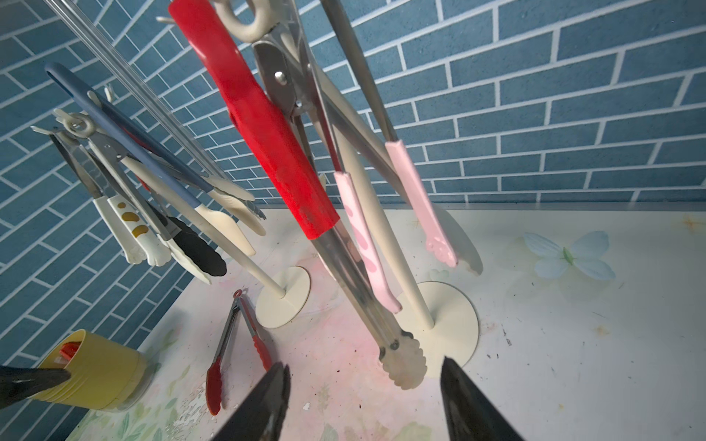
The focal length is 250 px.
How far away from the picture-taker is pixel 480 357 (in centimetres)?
34.2

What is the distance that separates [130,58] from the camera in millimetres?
618

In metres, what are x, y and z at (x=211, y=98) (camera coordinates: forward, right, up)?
(0.615, -0.361, 0.302)

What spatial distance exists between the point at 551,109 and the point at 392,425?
0.461m

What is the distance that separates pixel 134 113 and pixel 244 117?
81.3 centimetres

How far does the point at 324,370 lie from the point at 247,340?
0.206 meters

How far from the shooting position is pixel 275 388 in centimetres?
9.4

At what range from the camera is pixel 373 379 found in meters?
0.382

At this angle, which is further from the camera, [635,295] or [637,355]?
[635,295]

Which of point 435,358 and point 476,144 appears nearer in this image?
point 435,358

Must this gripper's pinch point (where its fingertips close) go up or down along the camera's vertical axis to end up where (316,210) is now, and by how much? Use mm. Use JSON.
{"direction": "up", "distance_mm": 61}

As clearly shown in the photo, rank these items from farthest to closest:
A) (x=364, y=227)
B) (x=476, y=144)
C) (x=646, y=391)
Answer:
(x=476, y=144)
(x=646, y=391)
(x=364, y=227)

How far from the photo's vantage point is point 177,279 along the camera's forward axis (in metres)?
0.788

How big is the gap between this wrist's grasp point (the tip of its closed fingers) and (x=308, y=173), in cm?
10.1

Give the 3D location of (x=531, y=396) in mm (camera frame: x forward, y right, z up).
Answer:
(298, 210, -188)

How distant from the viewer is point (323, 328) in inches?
18.53

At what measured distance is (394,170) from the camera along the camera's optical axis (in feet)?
0.512

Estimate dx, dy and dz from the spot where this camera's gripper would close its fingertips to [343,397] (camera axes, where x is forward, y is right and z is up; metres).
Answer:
(0.287, -0.021, -0.192)

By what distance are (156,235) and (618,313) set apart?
627 mm

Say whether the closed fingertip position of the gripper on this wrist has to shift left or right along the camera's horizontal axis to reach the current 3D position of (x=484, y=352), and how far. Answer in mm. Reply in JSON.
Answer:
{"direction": "right", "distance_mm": 177}

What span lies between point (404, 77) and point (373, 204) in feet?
0.975

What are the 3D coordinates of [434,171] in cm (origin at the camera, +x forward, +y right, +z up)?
(51.8, 16.3, 11.2)

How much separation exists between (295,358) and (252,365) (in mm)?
97

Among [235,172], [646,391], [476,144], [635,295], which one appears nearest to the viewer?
[646,391]

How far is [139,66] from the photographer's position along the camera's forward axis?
630 mm

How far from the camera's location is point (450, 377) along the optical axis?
9.6 cm

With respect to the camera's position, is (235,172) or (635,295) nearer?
(635,295)
